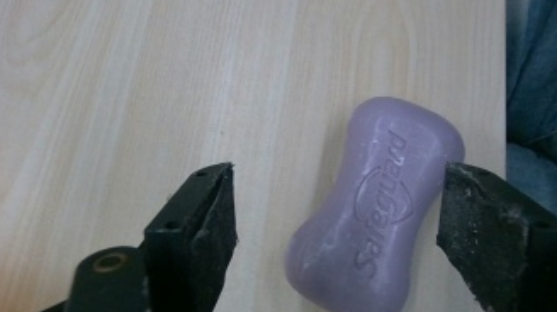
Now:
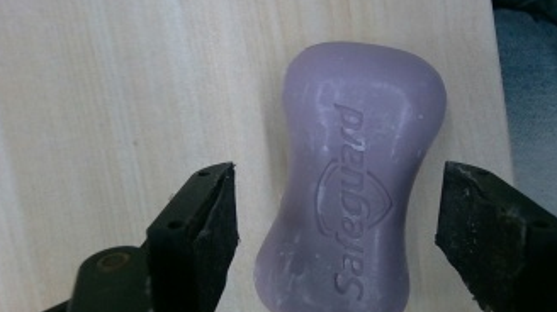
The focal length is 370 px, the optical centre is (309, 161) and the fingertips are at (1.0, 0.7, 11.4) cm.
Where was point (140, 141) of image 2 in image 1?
[226, 132]
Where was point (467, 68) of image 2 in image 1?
[482, 150]
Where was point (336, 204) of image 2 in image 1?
[372, 199]
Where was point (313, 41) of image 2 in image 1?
[378, 95]
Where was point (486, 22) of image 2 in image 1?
[500, 122]
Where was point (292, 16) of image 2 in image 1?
[365, 81]
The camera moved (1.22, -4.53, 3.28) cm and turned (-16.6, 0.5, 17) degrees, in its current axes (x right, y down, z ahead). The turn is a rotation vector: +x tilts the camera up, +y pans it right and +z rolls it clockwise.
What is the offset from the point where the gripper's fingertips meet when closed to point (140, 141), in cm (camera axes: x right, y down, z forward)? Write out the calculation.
In image 1: (226, 132)
Lens distortion: small
Corrected for the turn = (226, 132) rotated by (16.6, -0.5, -17) degrees = (196, 49)
Shift in y = 49 − 141 = -92 px
Pixels from centre = 49 − 161 = -112 px
Depth = (focal length × move down − pixels from centre × move ahead) / shift = (370 × (-4.53) − (-112) × 3.28) / (-92) = (-1676.1 − (-367.36)) / (-92) = -1308.74 / (-92) = 14.2 cm
Right of the camera = (x − centre x) × depth / focal length = (140 − 309) × 14.2 / 370 = -6.5 cm
Down from the camera = (y − centre y) × depth / focal length = (141 − 161) × 14.2 / 370 = -0.8 cm
Offset = (right, down, depth) − fingertips = (-6.5, -0.8, 14.2) − (1.0, 0.7, 11.4) = (-7.5, -1.5, 2.8) cm
Between the fingers? no
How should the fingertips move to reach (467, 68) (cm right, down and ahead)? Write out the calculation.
In image 1: (482, 150)
Lens distortion: small
Corrected for the turn = (482, 150) rotated by (16.6, -0.5, -17) degrees = (463, -14)
Shift in y = -14 − 68 = -82 px
Pixels from centre = -14 − 161 = -175 px
Depth = (focal length × move down − pixels from centre × move ahead) / shift = (370 × (-4.53) − (-175) × 3.28) / (-82) = (-1676.1 − (-574)) / (-82) = -1102.1 / (-82) = 13.4 cm
Right of the camera = (x − centre x) × depth / focal length = (467 − 309) × 13.4 / 370 = 5.7 cm
Down from the camera = (y − centre y) × depth / focal length = (68 − 161) × 13.4 / 370 = -3.4 cm
Offset = (right, down, depth) − fingertips = (5.7, -3.4, 13.4) − (1.0, 0.7, 11.4) = (4.7, -4.1, 2.0) cm
Between the fingers? no
